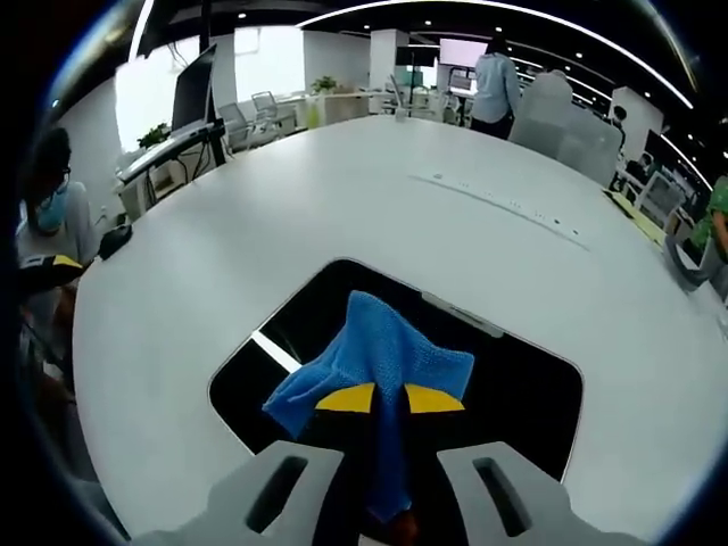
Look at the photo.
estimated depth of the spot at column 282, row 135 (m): 3.226
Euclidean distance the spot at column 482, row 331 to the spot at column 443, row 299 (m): 0.039
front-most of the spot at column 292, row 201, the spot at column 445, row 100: spot at column 292, row 201
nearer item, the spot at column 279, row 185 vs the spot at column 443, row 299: spot at column 443, row 299
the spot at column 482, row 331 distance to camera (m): 0.159
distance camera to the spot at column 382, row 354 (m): 0.121
